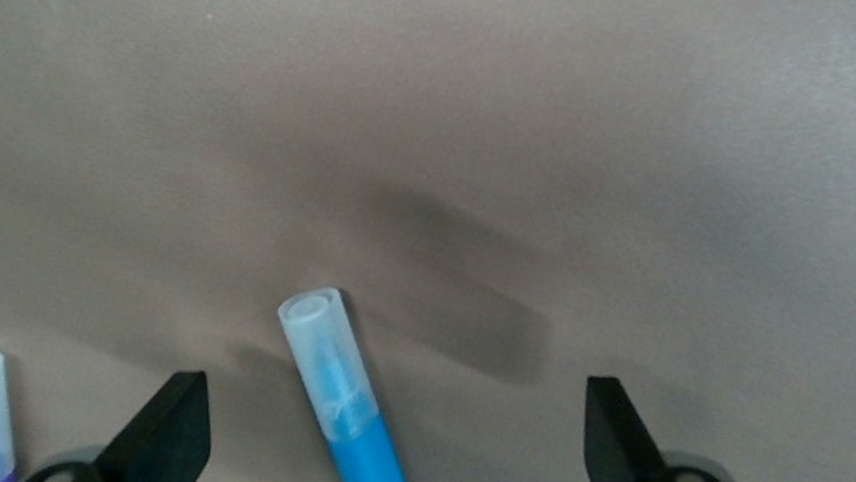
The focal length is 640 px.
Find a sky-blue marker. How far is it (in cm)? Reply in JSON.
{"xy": [315, 320], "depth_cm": 15.5}
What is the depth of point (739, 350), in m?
0.160
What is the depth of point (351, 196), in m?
0.151
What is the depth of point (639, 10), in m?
0.137
